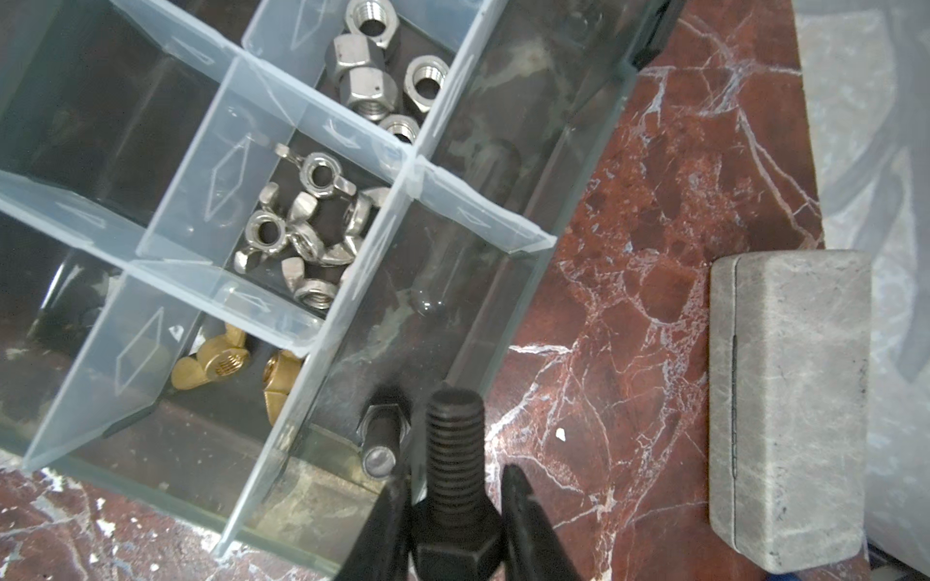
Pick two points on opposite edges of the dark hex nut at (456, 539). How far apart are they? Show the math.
Physical span ~ 1.8 cm
Edge pixels: (414, 542), (502, 537)
Apparent span = sqrt((502 - 414)**2 + (542 - 537)**2) = 88 px
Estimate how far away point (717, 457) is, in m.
0.197
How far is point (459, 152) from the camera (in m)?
0.177
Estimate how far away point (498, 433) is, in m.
0.186
